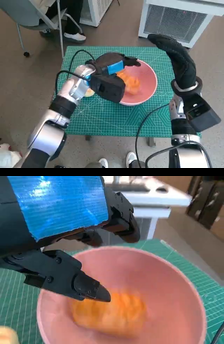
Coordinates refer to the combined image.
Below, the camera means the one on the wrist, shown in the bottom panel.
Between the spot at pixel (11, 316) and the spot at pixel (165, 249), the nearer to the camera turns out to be the spot at pixel (11, 316).
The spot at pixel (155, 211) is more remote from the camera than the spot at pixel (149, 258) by 68.7 centimetres.
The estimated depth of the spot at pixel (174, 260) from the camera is 39.3 centimetres.
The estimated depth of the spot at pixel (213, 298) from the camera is 28.6 centimetres.
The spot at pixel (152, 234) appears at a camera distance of 134.6 centimetres.
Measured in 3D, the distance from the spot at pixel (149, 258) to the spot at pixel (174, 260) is 19.3 centimetres.
